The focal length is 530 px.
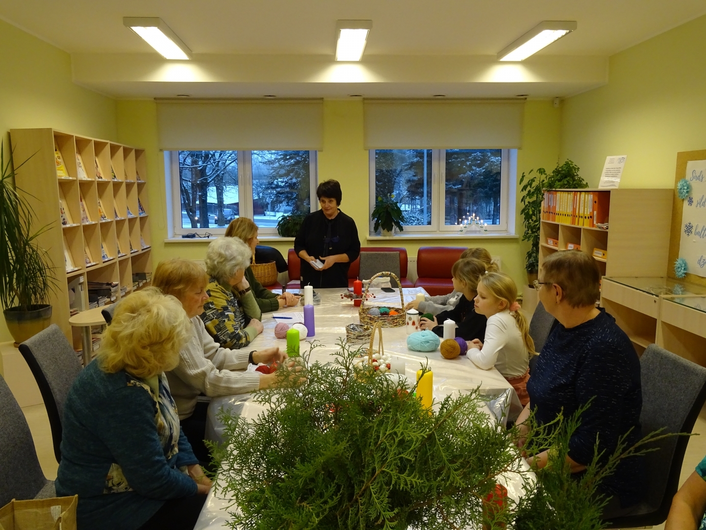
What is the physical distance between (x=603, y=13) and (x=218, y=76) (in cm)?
341

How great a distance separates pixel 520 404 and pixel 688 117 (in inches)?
125

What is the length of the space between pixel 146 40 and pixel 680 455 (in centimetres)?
449

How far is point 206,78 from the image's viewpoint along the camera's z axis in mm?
5199

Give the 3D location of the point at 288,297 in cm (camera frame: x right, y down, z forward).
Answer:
(-45, 23, 372)

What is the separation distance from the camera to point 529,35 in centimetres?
431

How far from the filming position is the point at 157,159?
20.9 ft

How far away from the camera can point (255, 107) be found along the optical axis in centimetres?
625

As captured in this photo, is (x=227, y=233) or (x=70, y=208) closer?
(x=227, y=233)

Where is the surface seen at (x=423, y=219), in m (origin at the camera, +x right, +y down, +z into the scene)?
(0.93, -0.60, 6.95)

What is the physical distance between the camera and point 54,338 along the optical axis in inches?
89.3

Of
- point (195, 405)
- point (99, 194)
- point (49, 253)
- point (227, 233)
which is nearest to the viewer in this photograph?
point (195, 405)

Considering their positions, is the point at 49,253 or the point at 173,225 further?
the point at 173,225

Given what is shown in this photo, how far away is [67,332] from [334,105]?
3.82 m

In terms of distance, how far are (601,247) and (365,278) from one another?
87.1 inches

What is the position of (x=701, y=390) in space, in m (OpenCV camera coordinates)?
(1.08, 0.39, 1.64)

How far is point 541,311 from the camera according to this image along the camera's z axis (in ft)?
9.89

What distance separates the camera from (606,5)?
149 inches

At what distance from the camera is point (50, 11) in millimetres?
3814

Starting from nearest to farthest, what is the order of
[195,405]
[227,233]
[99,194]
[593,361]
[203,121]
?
[593,361]
[195,405]
[227,233]
[99,194]
[203,121]

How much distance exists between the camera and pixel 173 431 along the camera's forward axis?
1.77 metres

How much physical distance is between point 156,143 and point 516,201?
4470mm
